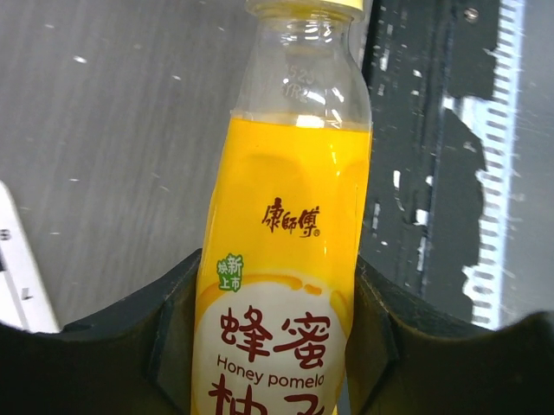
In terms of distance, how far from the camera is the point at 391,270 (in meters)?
0.27

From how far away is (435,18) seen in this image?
30.2 centimetres

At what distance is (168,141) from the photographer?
24.8 cm

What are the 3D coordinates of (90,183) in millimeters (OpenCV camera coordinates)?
(-118, -15, 235)

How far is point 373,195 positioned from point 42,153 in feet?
0.73

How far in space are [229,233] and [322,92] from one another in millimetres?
41

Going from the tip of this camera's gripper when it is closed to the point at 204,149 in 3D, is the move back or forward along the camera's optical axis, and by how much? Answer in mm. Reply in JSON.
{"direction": "forward", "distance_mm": 103}

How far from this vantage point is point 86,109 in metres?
0.24

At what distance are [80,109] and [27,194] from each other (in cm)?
6.3

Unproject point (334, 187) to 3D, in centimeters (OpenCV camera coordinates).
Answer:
(1.4, -0.5, 8.9)

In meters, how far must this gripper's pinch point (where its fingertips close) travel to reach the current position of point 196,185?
0.12

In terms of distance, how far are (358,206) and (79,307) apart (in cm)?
19.9

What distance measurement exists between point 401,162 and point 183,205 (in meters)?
0.16

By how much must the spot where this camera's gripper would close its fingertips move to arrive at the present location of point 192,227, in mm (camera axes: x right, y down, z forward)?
(-52, -5, 95)

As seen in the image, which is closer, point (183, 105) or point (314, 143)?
point (314, 143)

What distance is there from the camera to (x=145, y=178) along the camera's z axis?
9.54 inches

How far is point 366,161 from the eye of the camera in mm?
98

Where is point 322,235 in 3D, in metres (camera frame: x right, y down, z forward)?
(0.011, 0.007, 0.089)

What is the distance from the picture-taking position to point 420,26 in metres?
0.30

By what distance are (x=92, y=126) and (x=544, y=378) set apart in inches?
10.21

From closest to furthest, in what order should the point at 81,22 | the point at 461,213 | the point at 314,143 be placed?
1. the point at 314,143
2. the point at 81,22
3. the point at 461,213

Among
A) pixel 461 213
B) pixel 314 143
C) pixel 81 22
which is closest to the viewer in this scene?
pixel 314 143

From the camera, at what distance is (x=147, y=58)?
0.25 m

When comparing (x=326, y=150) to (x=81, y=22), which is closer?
(x=326, y=150)

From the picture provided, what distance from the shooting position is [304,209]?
8.7 cm

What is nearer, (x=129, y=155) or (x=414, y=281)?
(x=129, y=155)

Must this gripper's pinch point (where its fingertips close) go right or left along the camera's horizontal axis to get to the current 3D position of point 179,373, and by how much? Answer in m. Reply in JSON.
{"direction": "left", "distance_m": 0.023}
